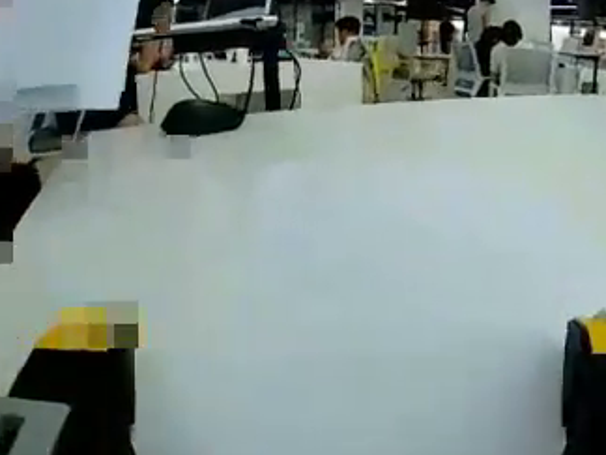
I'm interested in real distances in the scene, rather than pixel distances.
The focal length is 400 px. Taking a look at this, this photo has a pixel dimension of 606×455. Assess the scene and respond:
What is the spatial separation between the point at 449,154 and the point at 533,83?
2952 millimetres

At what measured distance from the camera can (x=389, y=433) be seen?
103 millimetres

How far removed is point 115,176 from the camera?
323 mm

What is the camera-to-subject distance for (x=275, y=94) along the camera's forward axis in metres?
0.82

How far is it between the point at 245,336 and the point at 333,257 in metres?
0.07

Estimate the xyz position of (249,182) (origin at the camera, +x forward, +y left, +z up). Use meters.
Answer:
(0.301, 0.041, 0.034)

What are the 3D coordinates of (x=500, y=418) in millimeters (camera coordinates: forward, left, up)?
(100, -57, -62)

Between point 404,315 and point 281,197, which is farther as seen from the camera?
point 281,197

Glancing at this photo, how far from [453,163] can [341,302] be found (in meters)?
0.21

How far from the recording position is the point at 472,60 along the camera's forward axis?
3.25 m

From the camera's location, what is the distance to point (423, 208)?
0.24 meters

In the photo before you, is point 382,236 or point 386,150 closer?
point 382,236

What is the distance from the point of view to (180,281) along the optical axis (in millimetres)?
182

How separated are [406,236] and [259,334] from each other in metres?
0.10

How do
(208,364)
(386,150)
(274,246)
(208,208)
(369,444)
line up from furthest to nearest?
(386,150) > (208,208) > (274,246) > (208,364) > (369,444)

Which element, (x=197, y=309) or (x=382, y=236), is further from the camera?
(x=382, y=236)

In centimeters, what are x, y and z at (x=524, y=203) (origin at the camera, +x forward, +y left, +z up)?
(23.5, -14.8, 1.1)

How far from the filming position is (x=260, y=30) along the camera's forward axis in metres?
0.61

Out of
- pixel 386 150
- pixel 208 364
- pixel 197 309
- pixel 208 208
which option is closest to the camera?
pixel 208 364

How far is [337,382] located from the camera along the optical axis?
0.12 m

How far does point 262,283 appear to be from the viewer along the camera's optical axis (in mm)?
180

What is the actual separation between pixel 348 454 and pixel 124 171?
31.6 cm

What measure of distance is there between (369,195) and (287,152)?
0.13 meters
